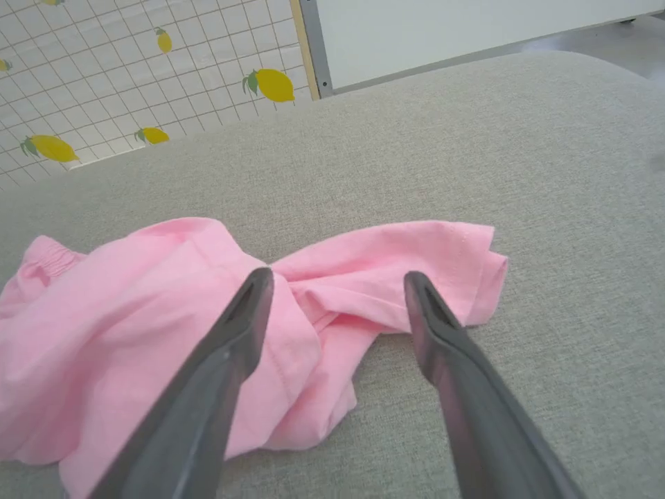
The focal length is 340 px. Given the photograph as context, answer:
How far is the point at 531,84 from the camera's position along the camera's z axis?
33.9 cm

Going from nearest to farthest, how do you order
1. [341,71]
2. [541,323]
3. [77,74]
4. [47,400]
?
[47,400], [541,323], [77,74], [341,71]

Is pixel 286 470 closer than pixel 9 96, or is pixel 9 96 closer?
pixel 286 470

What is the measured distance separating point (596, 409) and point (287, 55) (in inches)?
34.01

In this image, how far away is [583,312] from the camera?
17.6cm

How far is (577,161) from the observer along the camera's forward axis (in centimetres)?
25.1

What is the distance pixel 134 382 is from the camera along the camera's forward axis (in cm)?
14.4

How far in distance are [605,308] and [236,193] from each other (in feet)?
0.851

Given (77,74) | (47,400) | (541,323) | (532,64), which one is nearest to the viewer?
(47,400)

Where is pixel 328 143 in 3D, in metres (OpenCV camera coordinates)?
(-0.003, -0.097, 0.314)

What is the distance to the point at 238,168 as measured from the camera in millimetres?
314

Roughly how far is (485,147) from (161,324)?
0.852 feet

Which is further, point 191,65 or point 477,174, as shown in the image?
point 191,65

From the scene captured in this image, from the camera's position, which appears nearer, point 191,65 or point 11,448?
point 11,448

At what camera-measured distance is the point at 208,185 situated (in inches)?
11.94

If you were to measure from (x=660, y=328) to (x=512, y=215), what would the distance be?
0.311ft

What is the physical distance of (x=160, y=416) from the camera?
0.198ft

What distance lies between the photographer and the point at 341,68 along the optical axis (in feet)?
3.306

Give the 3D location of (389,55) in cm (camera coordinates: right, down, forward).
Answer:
(17.0, -57.2, 100.6)

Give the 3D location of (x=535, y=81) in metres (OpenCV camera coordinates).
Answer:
(0.205, -0.169, 0.342)

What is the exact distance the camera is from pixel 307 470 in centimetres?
15.1

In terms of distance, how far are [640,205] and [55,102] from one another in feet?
3.495

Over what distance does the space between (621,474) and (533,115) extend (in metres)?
0.271
